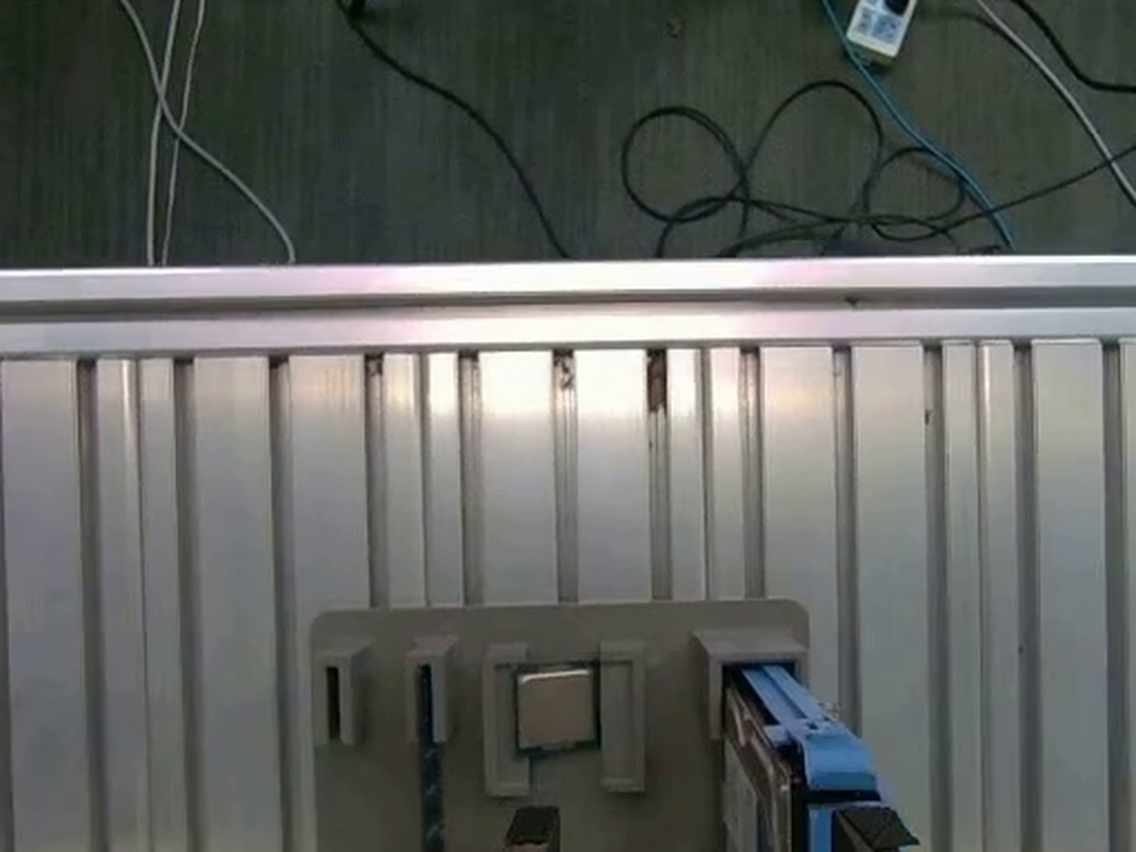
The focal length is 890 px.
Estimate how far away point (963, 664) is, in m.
0.38
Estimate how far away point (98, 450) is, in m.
0.37
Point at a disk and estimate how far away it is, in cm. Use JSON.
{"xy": [783, 790], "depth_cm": 22.6}
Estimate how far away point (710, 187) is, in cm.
122.3
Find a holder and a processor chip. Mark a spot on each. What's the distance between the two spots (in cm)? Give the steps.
Holder: at (385, 635), depth ~ 36.6 cm
Processor chip: at (556, 715), depth ~ 35.9 cm
Difference across the image ~ 7.8 cm
Depth difference = 36.6 - 35.9 = 0.7 cm
Straight-line distance = sqrt(difference across the image**2 + depth difference**2) = sqrt(7.8**2 + 0.7**2) = 7.8 cm
